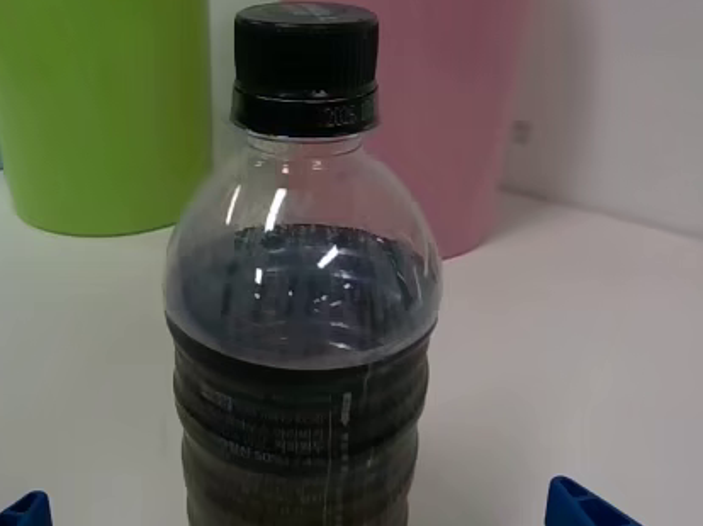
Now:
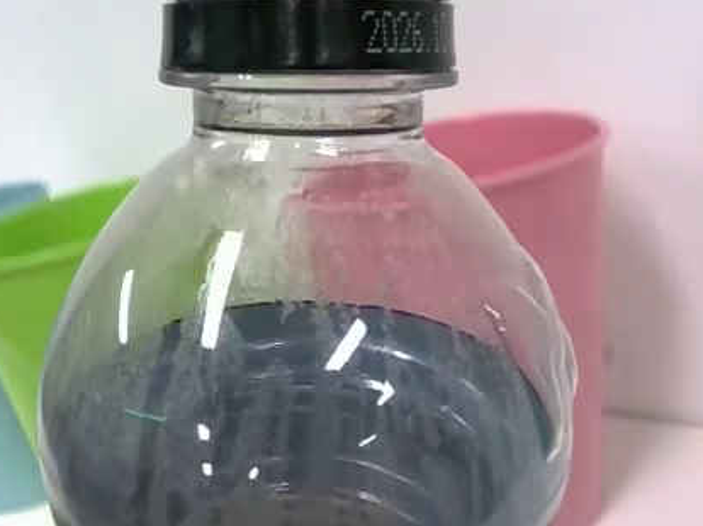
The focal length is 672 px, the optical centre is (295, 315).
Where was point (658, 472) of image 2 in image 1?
[535, 234]
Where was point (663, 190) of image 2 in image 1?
out of view
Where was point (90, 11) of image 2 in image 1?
out of view
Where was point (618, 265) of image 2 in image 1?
[552, 40]
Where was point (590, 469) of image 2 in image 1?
[479, 192]
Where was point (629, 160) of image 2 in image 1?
out of view
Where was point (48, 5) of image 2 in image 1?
out of view
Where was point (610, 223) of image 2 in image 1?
out of view
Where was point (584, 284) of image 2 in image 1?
out of view
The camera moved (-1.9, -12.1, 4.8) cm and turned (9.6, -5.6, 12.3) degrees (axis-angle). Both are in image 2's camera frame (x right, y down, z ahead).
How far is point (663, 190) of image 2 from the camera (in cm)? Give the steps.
Match in image 1: out of view, so can't triangulate
Depth ≈ 39.4 cm
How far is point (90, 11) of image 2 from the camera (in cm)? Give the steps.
Match in image 1: out of view, so can't triangulate
Depth ≈ 54.8 cm
